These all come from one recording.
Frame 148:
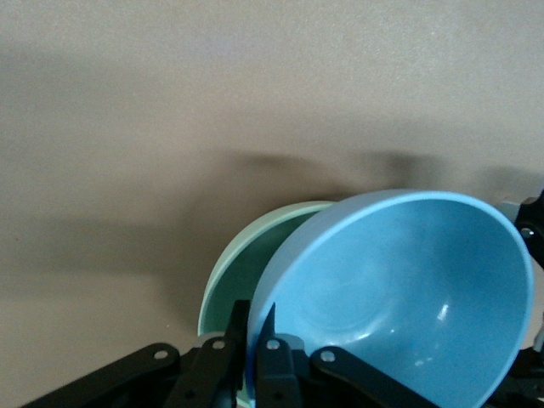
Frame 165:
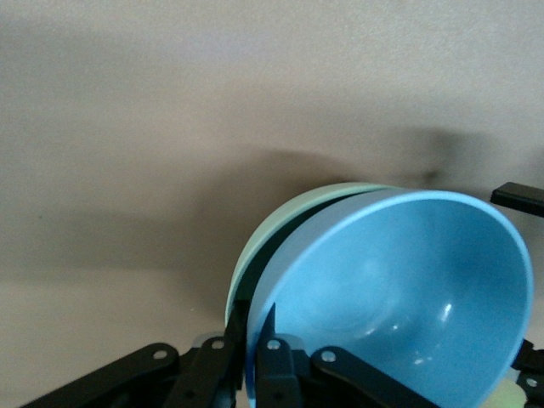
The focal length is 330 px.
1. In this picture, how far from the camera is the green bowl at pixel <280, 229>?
16.0 centimetres
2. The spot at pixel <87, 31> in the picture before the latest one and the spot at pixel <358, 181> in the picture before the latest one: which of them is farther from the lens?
The spot at pixel <358, 181> in the picture before the latest one
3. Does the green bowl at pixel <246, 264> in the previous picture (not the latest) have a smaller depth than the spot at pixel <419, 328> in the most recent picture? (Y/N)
N
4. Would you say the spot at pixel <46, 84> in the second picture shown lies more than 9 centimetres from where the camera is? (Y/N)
Y
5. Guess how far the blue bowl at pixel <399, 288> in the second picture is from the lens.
17.8 centimetres
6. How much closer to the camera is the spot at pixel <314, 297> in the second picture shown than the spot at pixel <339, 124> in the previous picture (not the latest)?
2.6 centimetres
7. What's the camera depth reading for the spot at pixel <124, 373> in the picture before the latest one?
10.1 centimetres
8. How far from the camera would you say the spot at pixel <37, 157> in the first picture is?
17.8 centimetres
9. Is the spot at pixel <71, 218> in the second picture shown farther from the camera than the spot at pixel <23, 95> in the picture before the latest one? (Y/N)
Y
